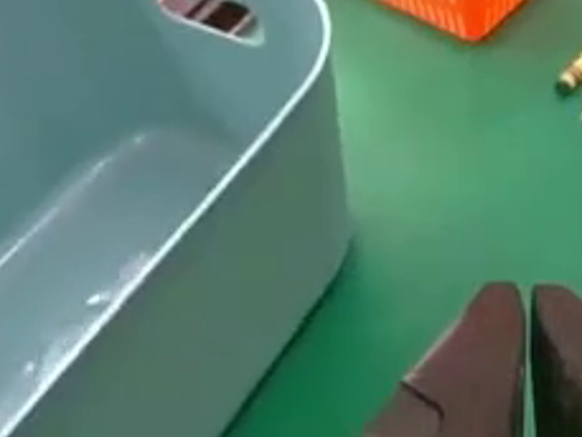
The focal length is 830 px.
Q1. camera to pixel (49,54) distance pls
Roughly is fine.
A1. Its depth is about 39 cm.

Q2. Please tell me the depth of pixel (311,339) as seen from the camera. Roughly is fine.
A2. I'd estimate 35 cm.

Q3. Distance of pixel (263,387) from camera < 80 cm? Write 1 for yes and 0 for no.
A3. 1

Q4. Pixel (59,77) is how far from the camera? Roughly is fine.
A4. The camera is 40 cm from pixel (59,77).

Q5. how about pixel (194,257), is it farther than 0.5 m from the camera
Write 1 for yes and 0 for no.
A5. 0

